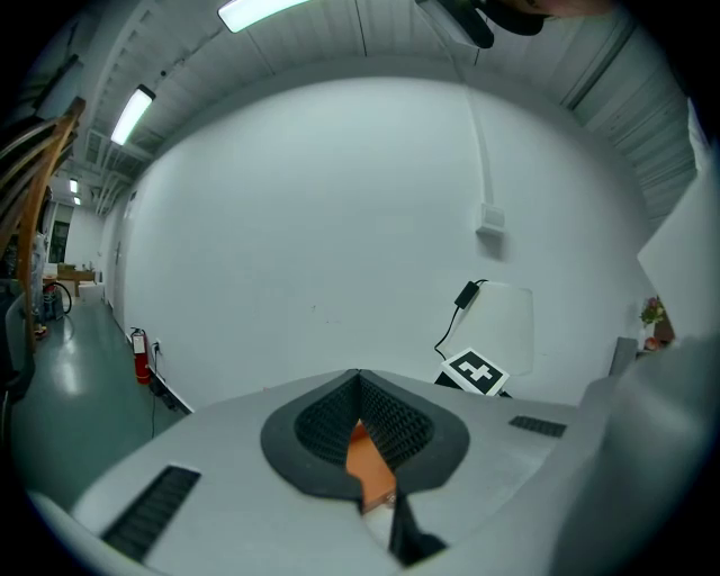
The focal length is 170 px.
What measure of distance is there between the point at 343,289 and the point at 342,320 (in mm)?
95

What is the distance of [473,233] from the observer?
46.6 cm

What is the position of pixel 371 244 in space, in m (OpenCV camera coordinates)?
(0.035, -0.130, 0.513)

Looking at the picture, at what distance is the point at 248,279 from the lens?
58.1cm

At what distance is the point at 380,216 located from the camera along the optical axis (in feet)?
1.67

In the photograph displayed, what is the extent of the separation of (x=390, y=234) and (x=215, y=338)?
85.0cm

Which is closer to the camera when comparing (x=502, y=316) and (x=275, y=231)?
(x=502, y=316)

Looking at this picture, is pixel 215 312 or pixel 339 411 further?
pixel 215 312

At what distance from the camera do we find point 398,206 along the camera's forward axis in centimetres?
50.2

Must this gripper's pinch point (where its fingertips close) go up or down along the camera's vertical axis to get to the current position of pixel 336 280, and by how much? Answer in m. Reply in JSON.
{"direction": "up", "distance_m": 0.073}

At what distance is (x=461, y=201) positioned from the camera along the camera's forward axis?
471 mm

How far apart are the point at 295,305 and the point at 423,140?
759mm

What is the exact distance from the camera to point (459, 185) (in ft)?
1.55

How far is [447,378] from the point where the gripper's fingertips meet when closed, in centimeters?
11.1

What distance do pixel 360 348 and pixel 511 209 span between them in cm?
69.8

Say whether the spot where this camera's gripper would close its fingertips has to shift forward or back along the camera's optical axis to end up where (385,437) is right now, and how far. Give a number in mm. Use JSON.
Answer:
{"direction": "back", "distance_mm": 38}

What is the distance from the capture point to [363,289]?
1.686 ft

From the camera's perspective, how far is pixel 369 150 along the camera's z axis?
0.52m

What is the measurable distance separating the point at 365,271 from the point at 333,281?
0.10 metres

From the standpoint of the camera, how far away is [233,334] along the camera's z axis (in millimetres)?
591

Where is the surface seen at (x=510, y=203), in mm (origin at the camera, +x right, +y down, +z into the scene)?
(523, -293, 442)

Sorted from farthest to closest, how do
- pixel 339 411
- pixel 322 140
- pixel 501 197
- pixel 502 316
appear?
pixel 322 140 > pixel 501 197 > pixel 502 316 > pixel 339 411

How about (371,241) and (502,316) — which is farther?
(371,241)

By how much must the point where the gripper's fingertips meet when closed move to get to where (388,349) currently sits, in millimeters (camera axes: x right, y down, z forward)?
(79, 139, 389)

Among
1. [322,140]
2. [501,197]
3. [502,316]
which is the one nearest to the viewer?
[502,316]

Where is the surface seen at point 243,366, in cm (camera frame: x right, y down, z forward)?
(-48.2, 32.8, 58.2)

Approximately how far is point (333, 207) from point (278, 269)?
28.6cm
